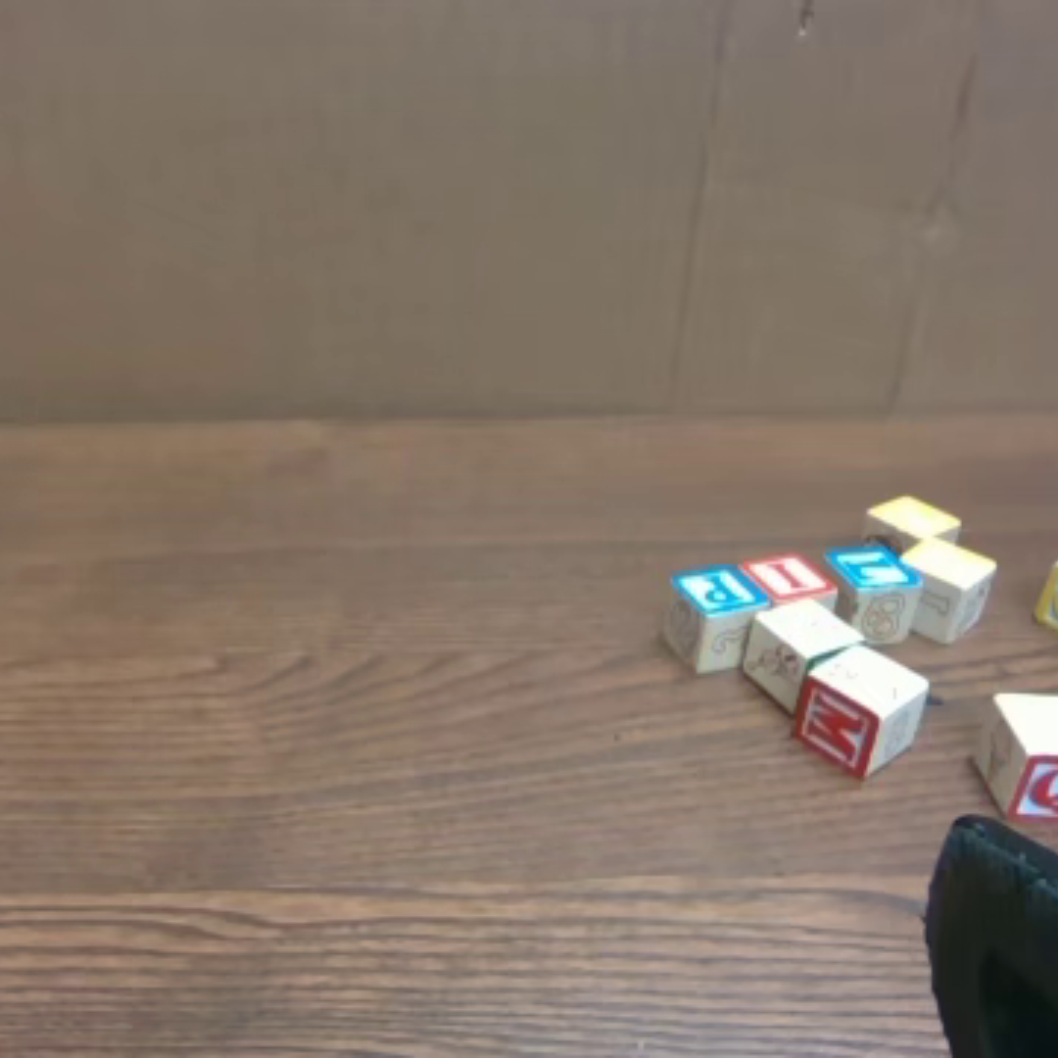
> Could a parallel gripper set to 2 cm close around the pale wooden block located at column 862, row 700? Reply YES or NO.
NO
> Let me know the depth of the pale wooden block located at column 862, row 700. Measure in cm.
32.9 cm
